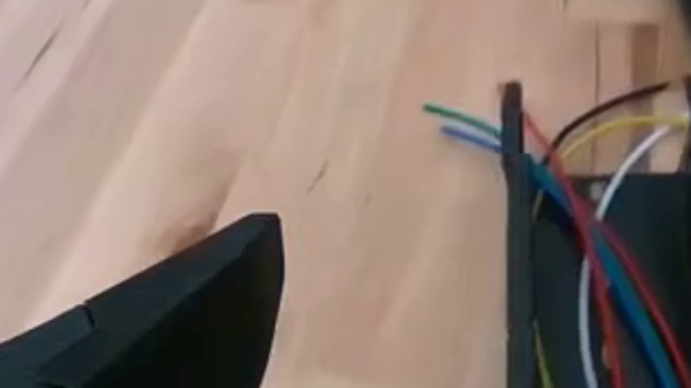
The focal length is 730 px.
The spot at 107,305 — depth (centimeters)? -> The camera is 8.0 cm from the spot at 107,305.
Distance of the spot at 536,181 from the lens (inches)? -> It's about 8.7 in away.
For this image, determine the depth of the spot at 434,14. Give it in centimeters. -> Its depth is about 27.2 cm.
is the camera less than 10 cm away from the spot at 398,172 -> No
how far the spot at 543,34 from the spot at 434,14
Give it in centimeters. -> Around 4.3 cm, point to point.
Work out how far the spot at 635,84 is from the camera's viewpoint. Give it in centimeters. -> Somewhere near 23.3 cm.
